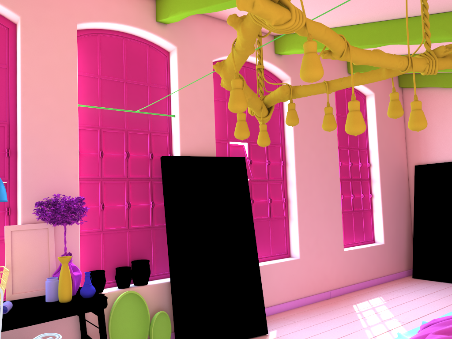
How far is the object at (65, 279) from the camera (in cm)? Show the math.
Edge pixels: (64, 255), (65, 302)
Real size: about 40.6 cm
Apparent size = sqrt((65 - 64)^2 + (302 - 255)^2) = 47 px
Focal length: about 390 px
Depth = focal length * real size / apparent size = 390 * 40.6 / 47 = 336.9 cm
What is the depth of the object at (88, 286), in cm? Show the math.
Edge pixels: (85, 272), (92, 296)
Real size: about 23.0 cm
Apparent size = sqrt((92 - 85)^2 + (296 - 272)^2) = 25 px
Depth = focal length * real size / apparent size = 390 * 23.0 / 25 = 358.8 cm
